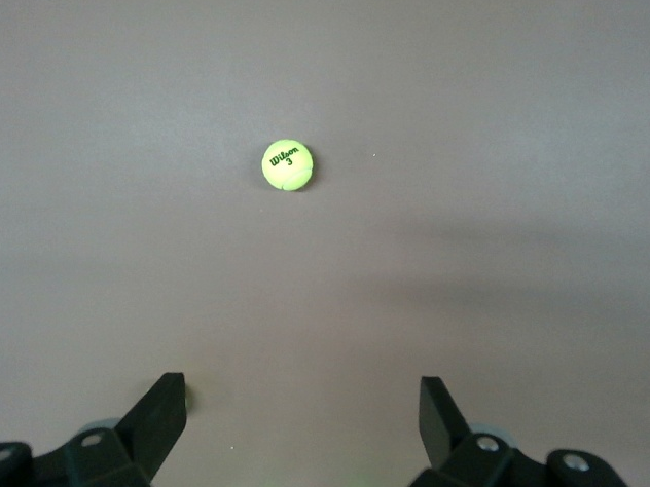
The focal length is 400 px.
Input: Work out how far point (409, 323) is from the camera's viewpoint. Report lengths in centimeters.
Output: 61.2 centimeters
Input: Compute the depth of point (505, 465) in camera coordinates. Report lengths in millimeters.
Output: 96 millimeters
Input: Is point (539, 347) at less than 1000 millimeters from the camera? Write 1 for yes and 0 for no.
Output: 1
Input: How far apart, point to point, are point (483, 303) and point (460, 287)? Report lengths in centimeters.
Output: 4.6 centimeters
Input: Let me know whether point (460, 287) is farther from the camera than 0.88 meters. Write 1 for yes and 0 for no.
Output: 0
